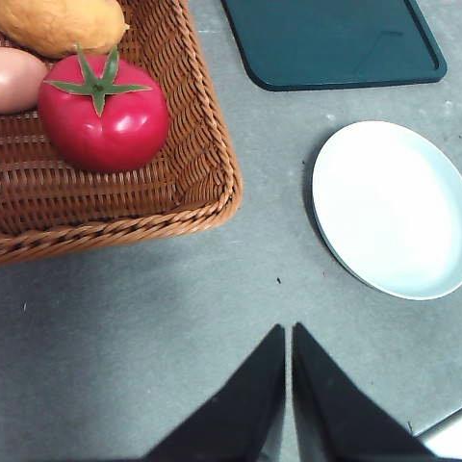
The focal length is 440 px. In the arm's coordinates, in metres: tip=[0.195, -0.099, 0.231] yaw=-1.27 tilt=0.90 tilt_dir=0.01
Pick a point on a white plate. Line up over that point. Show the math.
White plate: at (397, 211)
Spot straight below the gripper: (188, 413)
Error right in the picture: about 0.186 m
Error up in the picture: about 0.191 m
Picture right, in the arm's axes = (cos(yaw), sin(yaw)) = (cos(-1.27), sin(-1.27)) = (0.296, -0.955)
Picture up, in the arm's axes = (-sin(yaw), cos(yaw)) = (0.955, 0.296)
Move = error right * picture right + error up * picture up = 0.186 * (0.296, -0.955) + 0.191 * (0.955, 0.296) = (0.237, -0.121) m
New position = tip + move = (0.195, -0.099) + (0.237, -0.121) = (0.432, -0.220) m
Length of the move = sqrt(0.237^2 + (-0.121)^2) = 0.266 m
Already lined up (within 0.02 m)? 0.266 >= 0.02, so no
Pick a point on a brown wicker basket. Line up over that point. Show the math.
Brown wicker basket: at (200, 144)
Spot straight below the gripper: (188, 413)
Error right in the picture: about -0.018 m (measured in the arm's xy plane; from this camera angle, the point appears right of the landing spot)
Error up in the picture: about 0.182 m
Picture right, in the arm's axes = (cos(yaw), sin(yaw)) = (cos(-1.27), sin(-1.27)) = (0.296, -0.955)
Picture up, in the arm's axes = (-sin(yaw), cos(yaw)) = (0.955, 0.296)
Move = error right * picture right + error up * picture up = -0.018 * (0.296, -0.955) + 0.182 * (0.955, 0.296) = (0.168, 0.071) m
New position = tip + move = (0.195, -0.099) + (0.168, 0.071) = (0.363, -0.028) m
Length of the move = sqrt(0.168^2 + 0.071^2) = 0.182 m
Already lined up (within 0.02 m)? 0.182 >= 0.02, so no
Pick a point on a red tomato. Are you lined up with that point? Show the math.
Red tomato: at (104, 115)
Spot straight below the gripper: (188, 413)
Error right in the picture: about -0.082 m
Error up in the picture: about 0.165 m
Picture right, in the arm's axes = (cos(yaw), sin(yaw)) = (cos(-1.27), sin(-1.27)) = (0.296, -0.955)
Picture up, in the arm's axes = (-sin(yaw), cos(yaw)) = (0.955, 0.296)
Move = error right * picture right + error up * picture up = -0.082 * (0.296, -0.955) + 0.165 * (0.955, 0.296) = (0.133, 0.127) m
New position = tip + move = (0.195, -0.099) + (0.133, 0.127) = (0.328, 0.028) m
Length of the move = sqrt(0.133^2 + 0.127^2) = 0.184 m
Lined up (within 0.02 m)? 0.184 >= 0.02, so no
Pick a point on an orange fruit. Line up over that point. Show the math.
Orange fruit: at (56, 21)
Spot straight below the gripper: (188, 413)
Error right in the picture: about -0.129 m
Error up in the picture: about 0.247 m
Picture right, in the arm's axes = (cos(yaw), sin(yaw)) = (cos(-1.27), sin(-1.27)) = (0.296, -0.955)
Picture up, in the arm's axes = (-sin(yaw), cos(yaw)) = (0.955, 0.296)
Move = error right * picture right + error up * picture up = -0.129 * (0.296, -0.955) + 0.247 * (0.955, 0.296) = (0.198, 0.196) m
New position = tip + move = (0.195, -0.099) + (0.198, 0.196) = (0.393, 0.097) m
Length of the move = sqrt(0.198^2 + 0.196^2) = 0.279 m
Already lined up (within 0.02 m)? 0.279 >= 0.02, so no
